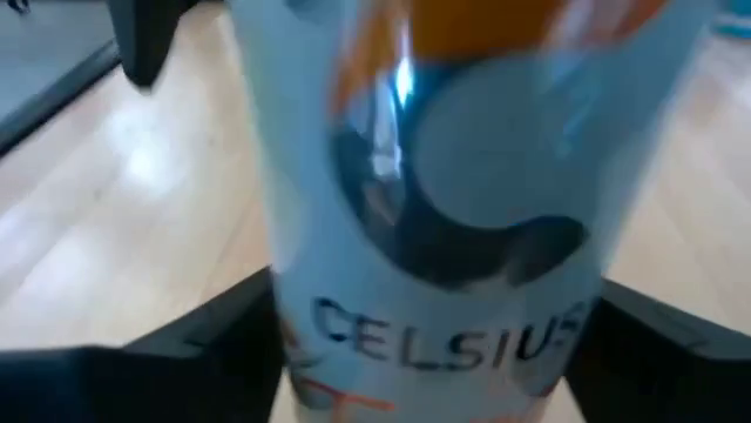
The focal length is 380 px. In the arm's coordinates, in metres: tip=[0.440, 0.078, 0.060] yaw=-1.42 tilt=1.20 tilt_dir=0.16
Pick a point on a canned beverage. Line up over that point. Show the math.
Canned beverage: pixel (458, 115)
Where the gripper would land: (406, 373)
Offset right in the picture ≈ 0.002 m
Offset up in the picture ≈ -0.026 m, after correcting for the viewing angle (in raw pixels, the point is above the landing spot)
Picture right, in the arm's axes = (cos(yaw), sin(yaw)) = (cos(-1.42), sin(-1.42)) = (0.150, -0.989)
Picture up, in the arm's axes = (-sin(yaw), cos(yaw)) = (0.989, 0.150)
Move = offset right · picture right + offset up · picture up = 0.002 · (0.150, -0.989) + (-0.026) · (0.989, 0.150) = (-0.025, -0.006) m
New position = tip + move = (0.440, 0.078) + (-0.025, -0.006) = (0.415, 0.072) m
Length of the move = √((-0.025)² + (-0.006)²) = 0.026 m
Already lined up (within 0.02 m)? 0.026 ≥ 0.02, so no
